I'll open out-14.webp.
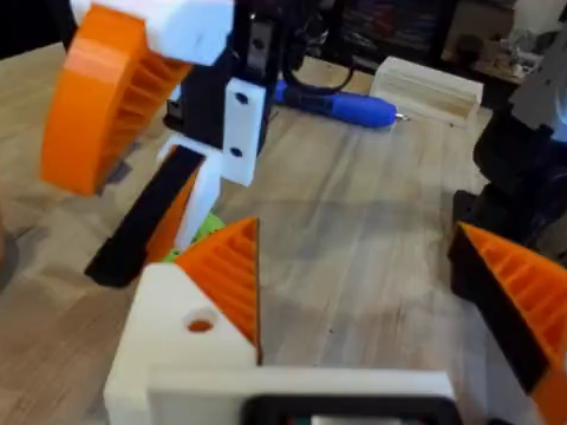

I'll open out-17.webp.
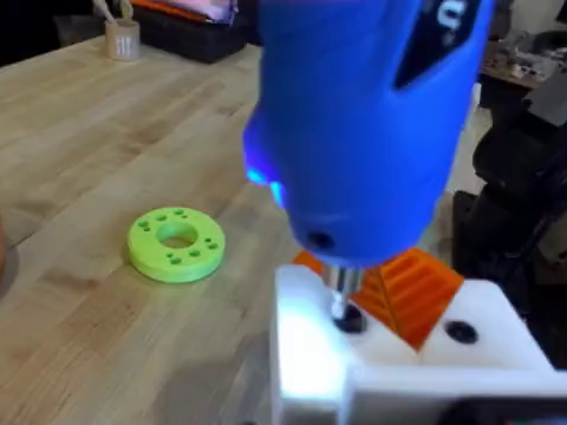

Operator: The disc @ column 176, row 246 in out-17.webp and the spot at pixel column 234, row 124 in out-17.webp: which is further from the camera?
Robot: The farther one is the spot at pixel column 234, row 124 in out-17.webp.
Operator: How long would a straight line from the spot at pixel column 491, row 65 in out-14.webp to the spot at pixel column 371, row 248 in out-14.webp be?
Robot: I get 1.500 m.
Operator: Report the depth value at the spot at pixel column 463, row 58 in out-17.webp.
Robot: 0.106 m, roughly.
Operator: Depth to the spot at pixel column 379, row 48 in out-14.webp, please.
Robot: The depth is 1.699 m.
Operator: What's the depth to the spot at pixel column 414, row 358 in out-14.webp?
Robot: 0.362 m from the camera.
